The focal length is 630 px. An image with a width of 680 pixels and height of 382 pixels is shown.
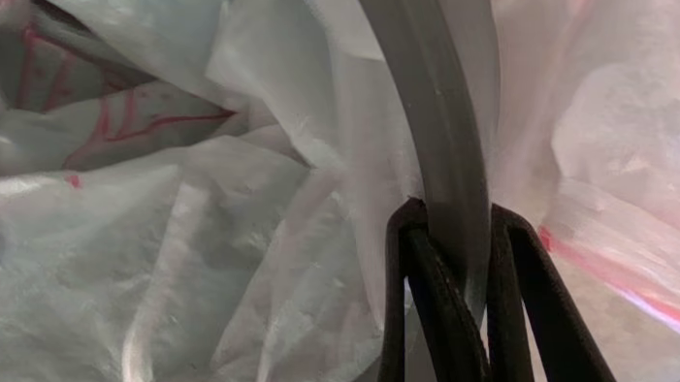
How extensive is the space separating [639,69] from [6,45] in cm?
26.7

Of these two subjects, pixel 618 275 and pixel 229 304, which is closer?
pixel 229 304

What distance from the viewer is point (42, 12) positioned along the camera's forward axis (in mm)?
256

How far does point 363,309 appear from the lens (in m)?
0.179

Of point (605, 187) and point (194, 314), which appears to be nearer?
point (194, 314)

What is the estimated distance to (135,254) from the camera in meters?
0.220

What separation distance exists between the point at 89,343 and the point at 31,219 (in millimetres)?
45

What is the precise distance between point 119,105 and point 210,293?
8.8 centimetres

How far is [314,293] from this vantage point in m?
0.189

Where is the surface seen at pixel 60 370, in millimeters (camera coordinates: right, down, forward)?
(-94, 62, 222)

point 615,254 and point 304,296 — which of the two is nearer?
point 304,296

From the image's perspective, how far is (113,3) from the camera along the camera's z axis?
253 millimetres

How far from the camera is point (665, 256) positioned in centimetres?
31.0

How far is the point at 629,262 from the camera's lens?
0.326 m

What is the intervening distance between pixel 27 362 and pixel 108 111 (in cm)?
9.5

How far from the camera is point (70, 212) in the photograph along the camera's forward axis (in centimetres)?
22.3

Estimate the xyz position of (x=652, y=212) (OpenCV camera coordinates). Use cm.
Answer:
(16.6, 1.1, 31.4)

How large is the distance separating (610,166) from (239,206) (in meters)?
0.209

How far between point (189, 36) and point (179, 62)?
11 mm

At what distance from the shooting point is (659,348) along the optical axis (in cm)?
49.2

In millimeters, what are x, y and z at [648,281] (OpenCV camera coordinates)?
(167, 49, 318)
